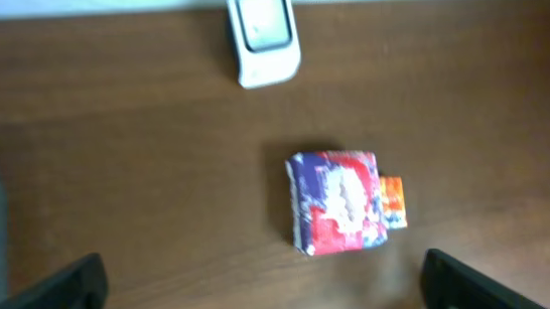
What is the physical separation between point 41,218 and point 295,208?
12.91 inches

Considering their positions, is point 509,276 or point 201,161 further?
point 509,276

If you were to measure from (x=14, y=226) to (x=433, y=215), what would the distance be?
60.4 centimetres

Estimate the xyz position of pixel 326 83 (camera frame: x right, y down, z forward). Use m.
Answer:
(0.085, -0.118, 0.543)

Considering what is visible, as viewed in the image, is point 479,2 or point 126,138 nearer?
point 126,138

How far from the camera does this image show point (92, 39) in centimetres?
46.1

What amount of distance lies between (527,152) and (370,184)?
1.251 feet

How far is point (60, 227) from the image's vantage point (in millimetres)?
405

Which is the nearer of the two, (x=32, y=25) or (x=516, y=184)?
(x=32, y=25)

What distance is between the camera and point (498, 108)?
0.625 metres

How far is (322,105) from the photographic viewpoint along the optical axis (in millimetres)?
533

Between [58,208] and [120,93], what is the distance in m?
0.174

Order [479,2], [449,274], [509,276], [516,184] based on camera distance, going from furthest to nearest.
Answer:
[479,2] → [516,184] → [509,276] → [449,274]

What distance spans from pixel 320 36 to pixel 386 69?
0.130m

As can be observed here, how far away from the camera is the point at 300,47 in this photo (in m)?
0.543

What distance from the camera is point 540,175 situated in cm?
61.9

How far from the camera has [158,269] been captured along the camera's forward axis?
16.72 inches

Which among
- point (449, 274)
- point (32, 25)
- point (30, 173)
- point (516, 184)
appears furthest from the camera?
point (516, 184)

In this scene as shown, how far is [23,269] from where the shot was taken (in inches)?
15.20

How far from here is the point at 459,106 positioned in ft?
1.976

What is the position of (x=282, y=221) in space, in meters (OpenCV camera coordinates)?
(0.011, 0.099, 0.479)

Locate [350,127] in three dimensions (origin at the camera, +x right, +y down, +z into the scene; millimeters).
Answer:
(122, -44, 537)

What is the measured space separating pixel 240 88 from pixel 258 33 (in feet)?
0.291
